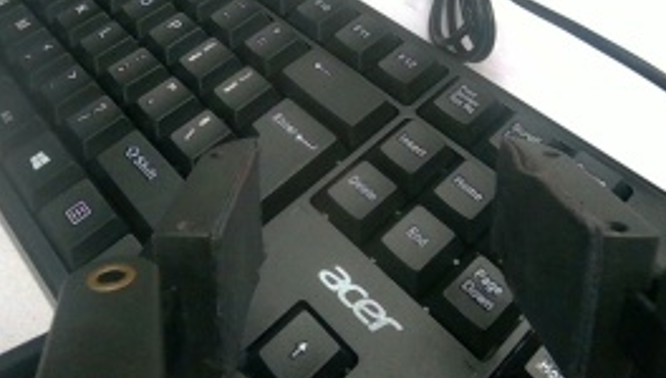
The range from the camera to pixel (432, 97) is 15.7 centimeters.
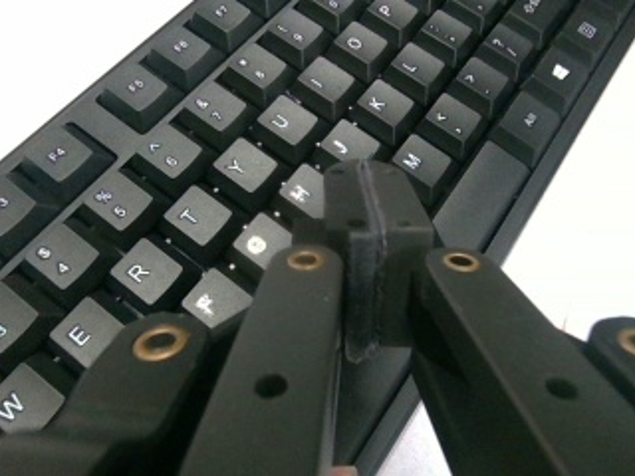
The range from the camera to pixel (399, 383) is 10.7 centimeters.
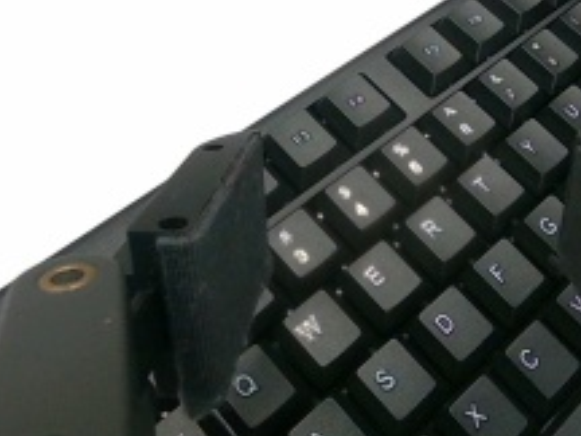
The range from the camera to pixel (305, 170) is 14.8 centimeters.
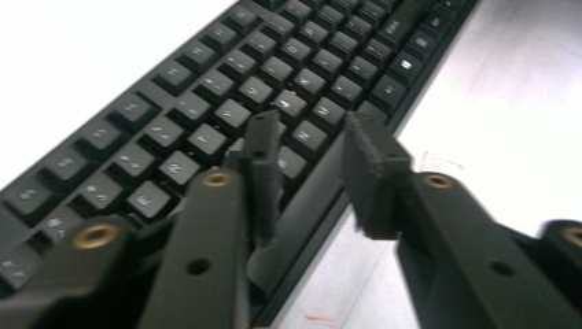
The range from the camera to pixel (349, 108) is 16.3 centimeters.
